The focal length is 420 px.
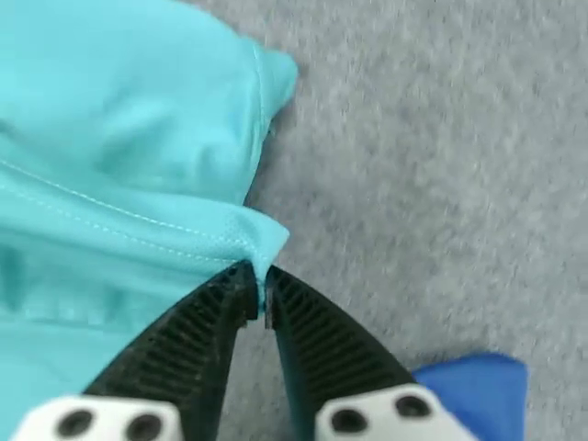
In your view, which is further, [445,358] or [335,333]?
[445,358]

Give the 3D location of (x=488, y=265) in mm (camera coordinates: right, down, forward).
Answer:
(130, 33, 273)

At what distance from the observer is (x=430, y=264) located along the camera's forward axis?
25.7 centimetres

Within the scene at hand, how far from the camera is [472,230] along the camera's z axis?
268mm

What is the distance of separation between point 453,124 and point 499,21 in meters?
0.08

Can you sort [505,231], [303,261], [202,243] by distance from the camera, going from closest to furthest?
[202,243] → [303,261] → [505,231]

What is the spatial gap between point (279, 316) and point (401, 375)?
0.119ft

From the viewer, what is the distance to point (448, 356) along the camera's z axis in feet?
0.87

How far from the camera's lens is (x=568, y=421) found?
30.5 centimetres

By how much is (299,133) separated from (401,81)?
0.240 ft

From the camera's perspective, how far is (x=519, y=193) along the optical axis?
280mm

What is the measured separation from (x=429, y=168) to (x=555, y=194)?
0.10 m

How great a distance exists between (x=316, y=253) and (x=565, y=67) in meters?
0.22

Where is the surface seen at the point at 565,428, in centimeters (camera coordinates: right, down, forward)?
(20.4, 15.8, 30.5)

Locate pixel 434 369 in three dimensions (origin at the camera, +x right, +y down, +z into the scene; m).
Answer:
(0.086, 0.091, 0.247)

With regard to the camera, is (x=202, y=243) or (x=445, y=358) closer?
(x=202, y=243)

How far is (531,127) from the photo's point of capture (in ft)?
0.92

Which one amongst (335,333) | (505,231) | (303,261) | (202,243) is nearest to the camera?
(335,333)

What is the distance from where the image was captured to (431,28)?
0.25 m

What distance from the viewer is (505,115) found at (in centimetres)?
27.5

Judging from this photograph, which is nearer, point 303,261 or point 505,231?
point 303,261

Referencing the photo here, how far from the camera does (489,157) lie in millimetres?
272

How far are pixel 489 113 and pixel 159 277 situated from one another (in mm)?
229
